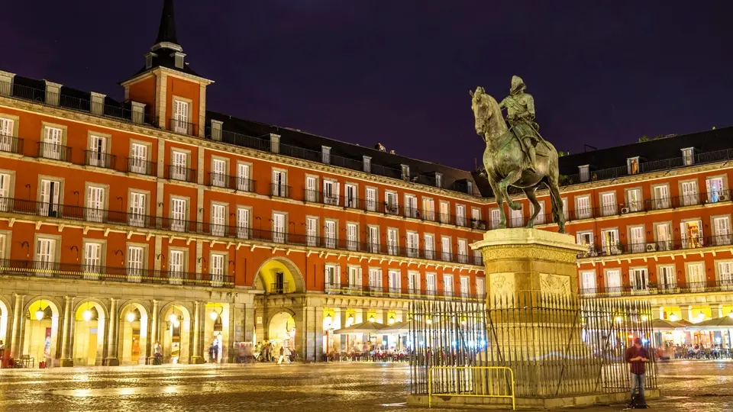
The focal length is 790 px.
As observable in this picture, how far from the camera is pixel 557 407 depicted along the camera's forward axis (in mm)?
12227

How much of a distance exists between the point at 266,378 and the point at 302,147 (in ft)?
103

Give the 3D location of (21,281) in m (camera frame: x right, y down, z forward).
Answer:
(-17.06, 3.72, 39.03)

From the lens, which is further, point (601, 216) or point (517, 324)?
point (601, 216)

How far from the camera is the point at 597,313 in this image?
45.5ft

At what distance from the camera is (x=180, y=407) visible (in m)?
13.4

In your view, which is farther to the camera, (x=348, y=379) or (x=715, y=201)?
(x=715, y=201)

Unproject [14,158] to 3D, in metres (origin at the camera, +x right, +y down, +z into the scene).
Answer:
(-17.88, -2.42, 40.03)

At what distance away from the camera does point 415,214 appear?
6109 centimetres

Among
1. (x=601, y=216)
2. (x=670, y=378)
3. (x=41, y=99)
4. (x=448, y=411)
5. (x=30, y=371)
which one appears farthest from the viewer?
(x=601, y=216)

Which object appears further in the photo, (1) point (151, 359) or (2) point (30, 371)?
(1) point (151, 359)

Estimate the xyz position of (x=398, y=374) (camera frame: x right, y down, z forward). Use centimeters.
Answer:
(107, 574, 2675)

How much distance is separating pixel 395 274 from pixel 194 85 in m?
20.6

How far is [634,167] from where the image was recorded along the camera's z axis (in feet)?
195

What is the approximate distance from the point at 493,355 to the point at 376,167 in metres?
45.7

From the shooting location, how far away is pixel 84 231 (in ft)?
137

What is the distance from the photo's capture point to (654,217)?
190 ft

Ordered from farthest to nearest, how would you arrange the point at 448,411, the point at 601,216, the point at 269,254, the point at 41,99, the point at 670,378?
the point at 601,216 > the point at 269,254 > the point at 41,99 > the point at 670,378 > the point at 448,411

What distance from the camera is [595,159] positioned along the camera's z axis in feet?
211

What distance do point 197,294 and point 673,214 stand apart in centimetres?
3420

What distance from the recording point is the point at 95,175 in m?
43.0

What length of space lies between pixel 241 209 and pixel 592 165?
96.9 feet

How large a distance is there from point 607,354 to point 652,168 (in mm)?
47759
